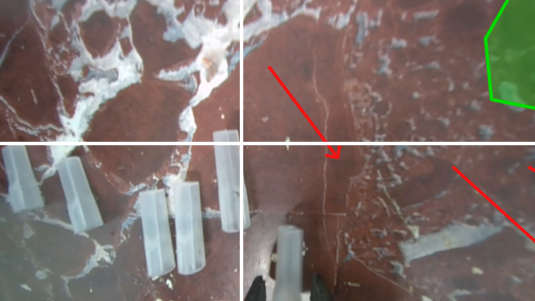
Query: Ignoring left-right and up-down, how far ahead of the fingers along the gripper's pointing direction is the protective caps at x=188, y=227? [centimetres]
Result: 1.6
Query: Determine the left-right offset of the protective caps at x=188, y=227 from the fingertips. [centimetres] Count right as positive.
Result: -4.8
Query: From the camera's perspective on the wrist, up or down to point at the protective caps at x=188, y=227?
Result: up
